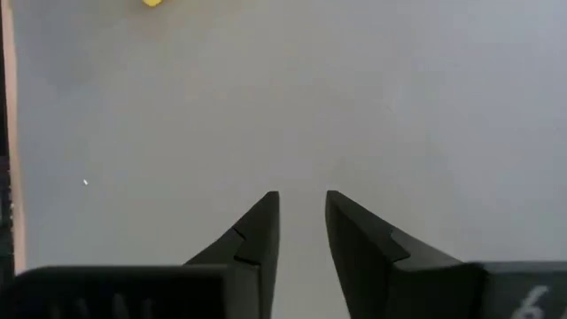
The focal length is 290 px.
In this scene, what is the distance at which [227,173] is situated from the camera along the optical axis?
203mm

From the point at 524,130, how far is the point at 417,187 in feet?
0.254

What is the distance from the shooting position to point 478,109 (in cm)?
19.0

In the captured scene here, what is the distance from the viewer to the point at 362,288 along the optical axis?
0.245 feet

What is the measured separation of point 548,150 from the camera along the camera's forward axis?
0.588ft

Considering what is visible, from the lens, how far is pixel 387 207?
0.184 m

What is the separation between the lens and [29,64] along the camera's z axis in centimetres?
24.6

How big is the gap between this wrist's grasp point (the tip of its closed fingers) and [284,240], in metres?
0.086

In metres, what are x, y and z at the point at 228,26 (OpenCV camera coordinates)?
(-0.042, -0.106, 0.228)

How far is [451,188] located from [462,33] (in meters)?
0.112

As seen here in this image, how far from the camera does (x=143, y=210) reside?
0.672ft

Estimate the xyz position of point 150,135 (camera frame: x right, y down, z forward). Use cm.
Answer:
(-9.9, -1.9, 21.7)

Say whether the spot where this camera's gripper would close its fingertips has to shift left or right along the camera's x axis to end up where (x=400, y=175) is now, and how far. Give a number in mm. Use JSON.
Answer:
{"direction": "right", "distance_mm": 67}

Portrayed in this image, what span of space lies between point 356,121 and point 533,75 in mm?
120

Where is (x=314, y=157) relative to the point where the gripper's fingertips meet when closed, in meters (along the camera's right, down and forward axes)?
(0.012, -0.020, 0.088)

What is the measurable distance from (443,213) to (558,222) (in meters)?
0.064

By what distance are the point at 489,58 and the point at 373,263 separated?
20.0 cm

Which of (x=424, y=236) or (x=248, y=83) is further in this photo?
(x=248, y=83)

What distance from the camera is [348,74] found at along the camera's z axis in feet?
0.678

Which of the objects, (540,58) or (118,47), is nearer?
(540,58)

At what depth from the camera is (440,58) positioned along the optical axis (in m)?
0.201

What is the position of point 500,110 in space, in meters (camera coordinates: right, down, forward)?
(0.144, -0.033, 0.188)

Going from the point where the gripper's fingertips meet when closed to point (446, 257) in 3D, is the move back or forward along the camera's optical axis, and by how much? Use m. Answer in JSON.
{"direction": "back", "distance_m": 0.047}

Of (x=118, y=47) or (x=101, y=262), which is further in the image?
(x=118, y=47)

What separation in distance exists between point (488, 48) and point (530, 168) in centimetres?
8.6
